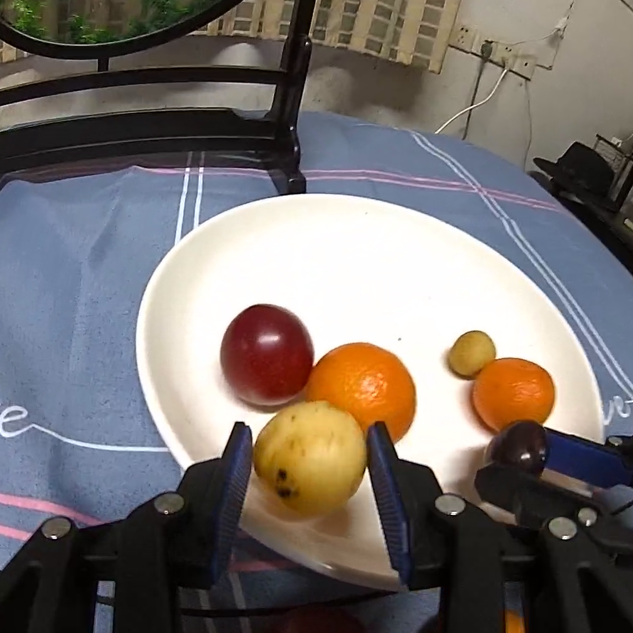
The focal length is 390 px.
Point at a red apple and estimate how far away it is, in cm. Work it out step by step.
Location: (267, 351)
Edges: (250, 403), (282, 308)
Apparent size = √((282 - 250)² + (403 - 308)²) = 100 px
Real size ≈ 4.0 cm
Distance from the camera = focal length × real size / apparent size = 390 × 4.0 / 100 = 15.6 cm
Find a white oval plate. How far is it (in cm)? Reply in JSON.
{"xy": [365, 269], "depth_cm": 25.3}
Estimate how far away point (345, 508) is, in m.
0.142
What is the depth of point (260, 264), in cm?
23.0
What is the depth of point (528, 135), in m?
1.017
